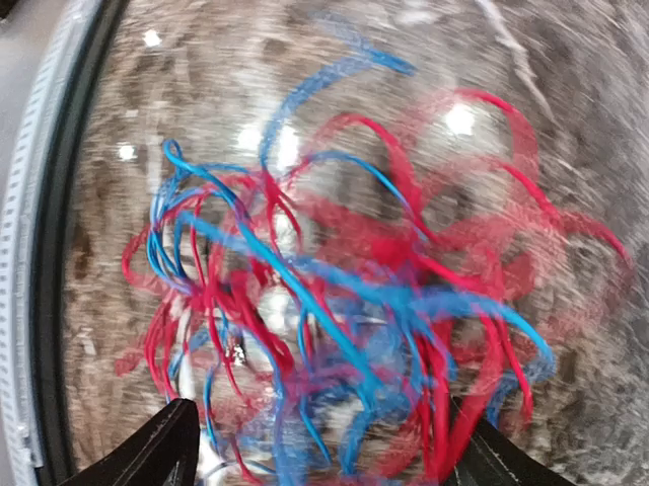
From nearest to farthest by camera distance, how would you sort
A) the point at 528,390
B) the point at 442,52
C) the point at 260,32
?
the point at 528,390, the point at 442,52, the point at 260,32

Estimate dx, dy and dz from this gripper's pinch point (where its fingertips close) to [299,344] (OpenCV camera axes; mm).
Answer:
(-6, -16, 28)

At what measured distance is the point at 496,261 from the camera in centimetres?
10.4

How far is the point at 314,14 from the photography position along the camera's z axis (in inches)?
5.39

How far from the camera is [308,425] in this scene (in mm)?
117

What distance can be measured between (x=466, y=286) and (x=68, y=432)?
242 millimetres

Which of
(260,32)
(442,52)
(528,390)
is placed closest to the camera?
(528,390)

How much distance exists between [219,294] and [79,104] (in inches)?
7.05

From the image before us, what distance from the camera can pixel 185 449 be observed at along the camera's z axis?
0.09m

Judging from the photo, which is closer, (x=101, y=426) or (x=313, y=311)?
(x=313, y=311)

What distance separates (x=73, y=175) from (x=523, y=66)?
0.24m

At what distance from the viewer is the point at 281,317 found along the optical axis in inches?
4.93

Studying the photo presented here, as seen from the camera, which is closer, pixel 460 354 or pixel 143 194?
pixel 460 354

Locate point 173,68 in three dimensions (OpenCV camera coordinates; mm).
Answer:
(-76, -95, 161)

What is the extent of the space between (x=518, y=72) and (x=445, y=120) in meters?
0.04

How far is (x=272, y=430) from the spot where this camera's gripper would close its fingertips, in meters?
0.04

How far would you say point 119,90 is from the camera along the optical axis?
6.88 inches

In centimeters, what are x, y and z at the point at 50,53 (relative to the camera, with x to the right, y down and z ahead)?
(-24.5, -17.7, 22.3)

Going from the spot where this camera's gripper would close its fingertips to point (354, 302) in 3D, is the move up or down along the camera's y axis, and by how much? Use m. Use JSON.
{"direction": "up", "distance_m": 0.032}

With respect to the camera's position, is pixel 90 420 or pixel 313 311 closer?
pixel 313 311

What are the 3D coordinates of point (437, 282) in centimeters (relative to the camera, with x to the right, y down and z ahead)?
(4.0, 1.3, 10.9)

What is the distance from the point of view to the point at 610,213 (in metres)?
0.09

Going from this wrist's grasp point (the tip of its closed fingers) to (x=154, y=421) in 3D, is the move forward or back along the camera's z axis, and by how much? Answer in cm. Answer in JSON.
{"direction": "back", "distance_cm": 1.8}

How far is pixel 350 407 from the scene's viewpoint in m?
0.11

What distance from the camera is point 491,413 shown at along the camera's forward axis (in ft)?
0.32

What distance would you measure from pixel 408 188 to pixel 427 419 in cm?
8.0

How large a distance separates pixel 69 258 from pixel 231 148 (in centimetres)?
12.5
